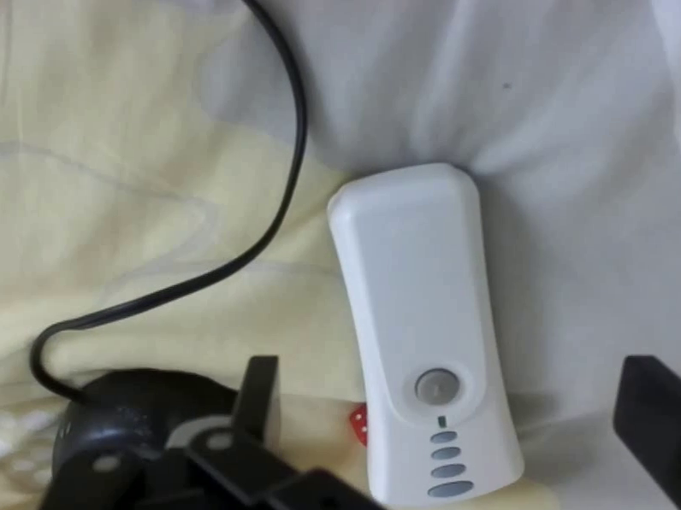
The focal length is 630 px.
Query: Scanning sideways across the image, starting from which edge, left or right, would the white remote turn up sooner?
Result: right
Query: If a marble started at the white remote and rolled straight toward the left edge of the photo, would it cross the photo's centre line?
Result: yes
